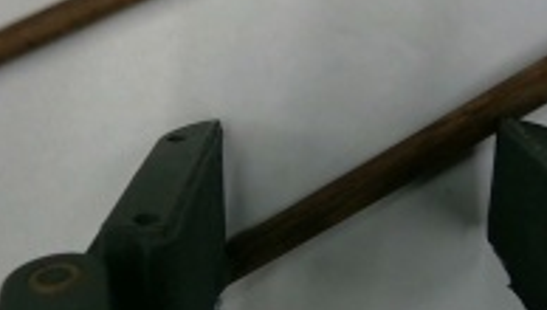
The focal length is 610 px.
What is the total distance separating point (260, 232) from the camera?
0.111 metres

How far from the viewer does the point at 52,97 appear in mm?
106

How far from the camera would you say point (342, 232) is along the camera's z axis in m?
0.111

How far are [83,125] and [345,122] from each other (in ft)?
0.149

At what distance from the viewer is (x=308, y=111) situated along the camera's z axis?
10.7cm

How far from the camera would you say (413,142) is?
0.353 ft

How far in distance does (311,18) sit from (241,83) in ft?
0.054

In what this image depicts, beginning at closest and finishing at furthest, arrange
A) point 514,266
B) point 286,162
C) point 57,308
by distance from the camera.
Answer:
point 57,308
point 514,266
point 286,162

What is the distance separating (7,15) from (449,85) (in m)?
0.076

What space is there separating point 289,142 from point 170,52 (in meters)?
0.026

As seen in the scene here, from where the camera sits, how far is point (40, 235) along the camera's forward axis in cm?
11.1

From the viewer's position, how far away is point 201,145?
0.086 m

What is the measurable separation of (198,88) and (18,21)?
32 millimetres

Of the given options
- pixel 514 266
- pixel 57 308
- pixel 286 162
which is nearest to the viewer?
pixel 57 308

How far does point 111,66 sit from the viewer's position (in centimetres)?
10.5

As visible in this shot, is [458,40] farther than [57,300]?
Yes

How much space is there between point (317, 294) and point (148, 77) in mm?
49

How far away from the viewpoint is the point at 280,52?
4.12 inches

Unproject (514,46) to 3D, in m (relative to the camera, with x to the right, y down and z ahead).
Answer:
(0.042, -0.019, 0.104)

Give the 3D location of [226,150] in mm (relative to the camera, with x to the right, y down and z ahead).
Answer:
(-8, -1, 108)

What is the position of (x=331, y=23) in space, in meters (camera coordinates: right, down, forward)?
(0.010, -0.023, 0.104)

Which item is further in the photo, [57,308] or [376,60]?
[376,60]
